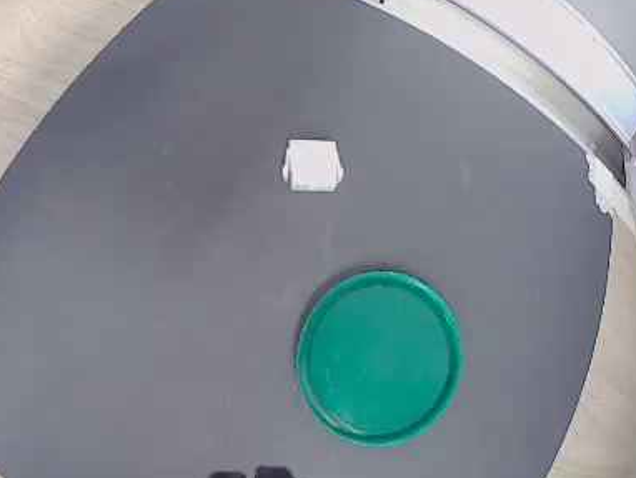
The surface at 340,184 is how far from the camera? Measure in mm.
251 mm
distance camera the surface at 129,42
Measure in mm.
258 mm
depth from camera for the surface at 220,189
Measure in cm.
24 cm
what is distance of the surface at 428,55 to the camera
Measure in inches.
12 in
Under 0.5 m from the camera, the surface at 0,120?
yes
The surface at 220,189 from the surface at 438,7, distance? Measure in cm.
27 cm
